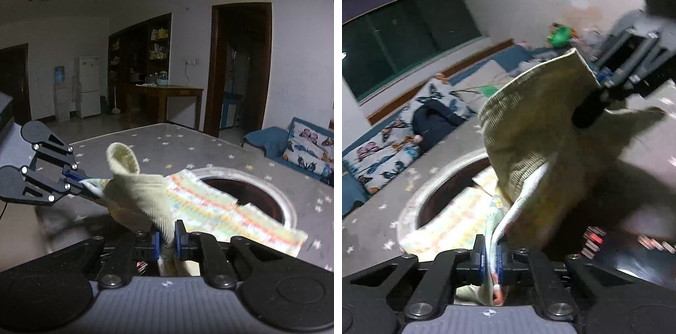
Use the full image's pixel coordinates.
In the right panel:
### How far is pixel x=490, y=24 beyond pixel x=529, y=162 as seen from the camera? Reply in plain English.
Pixel x=490, y=24 is more remote from the camera than pixel x=529, y=162 by 2.53 metres.

### How much distance separates the camera from the lit screen at x=651, y=258? Reply in plain English.
The lit screen at x=651, y=258 lies at roughly 0.16 metres from the camera.

### From where this photo was taken, how far away is pixel x=499, y=34? Reply in plain English.
From where the picture was taken, pixel x=499, y=34 is about 2.70 metres away.

### Find the distance between pixel x=380, y=31 and the camera. Reply in plain English.
The z-distance from the camera to pixel x=380, y=31 is 2.15 metres.

